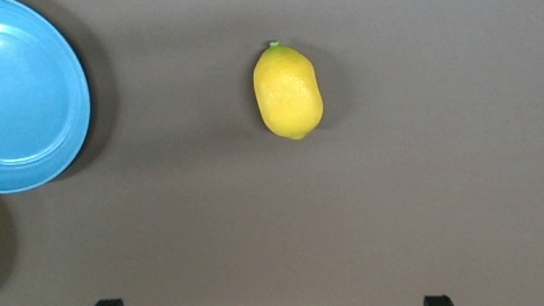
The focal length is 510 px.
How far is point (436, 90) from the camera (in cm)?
51.1
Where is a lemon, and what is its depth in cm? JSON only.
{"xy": [287, 90], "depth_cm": 44.7}
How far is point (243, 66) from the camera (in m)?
0.500
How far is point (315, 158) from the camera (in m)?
0.529
